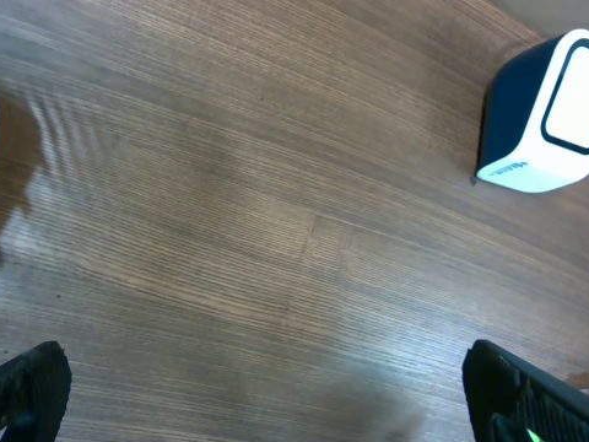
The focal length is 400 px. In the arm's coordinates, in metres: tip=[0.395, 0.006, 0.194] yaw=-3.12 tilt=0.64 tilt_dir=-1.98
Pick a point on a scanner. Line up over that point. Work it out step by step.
Scanner: pixel (556, 111)
Spot straight below the gripper: (181, 299)
Error right in the image ≈ 0.294 m
Error up in the image ≈ 0.157 m
Image right, in the arm's axes = (cos(yaw), sin(yaw)) = (cos(-3.12), sin(-3.12)) = (-1.000, -0.022)
Image up, in the arm's axes = (-sin(yaw), cos(yaw)) = (0.022, -1.000)
Move = error right × image right + error up × image up = 0.294 × (-1.000, -0.022) + 0.157 × (0.022, -1.000) = (-0.291, -0.163) m
Target = tip + move = (0.395, 0.006) + (-0.291, -0.163) = (0.104, -0.157) m
Length of the move = √((-0.291)² + (-0.163)²) = 0.334 m
Lined up to begin with (within 0.02 m)? 0.334 ≥ 0.02, so no
